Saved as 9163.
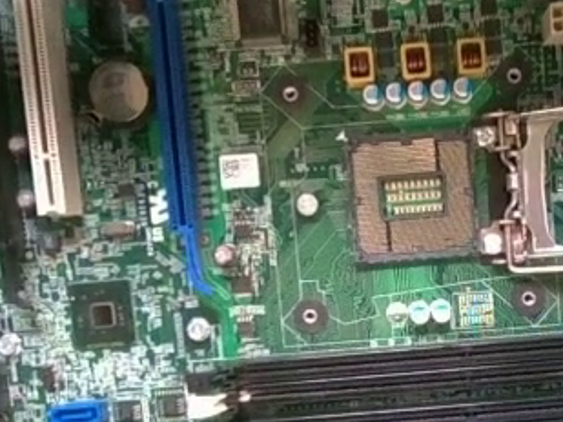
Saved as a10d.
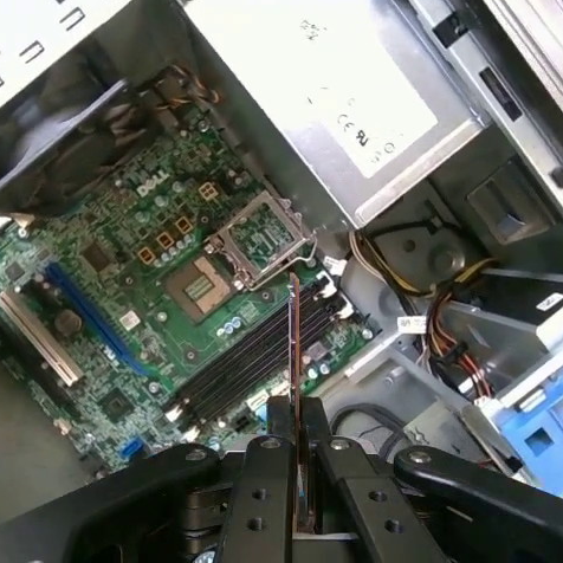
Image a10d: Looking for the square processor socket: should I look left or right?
Left.
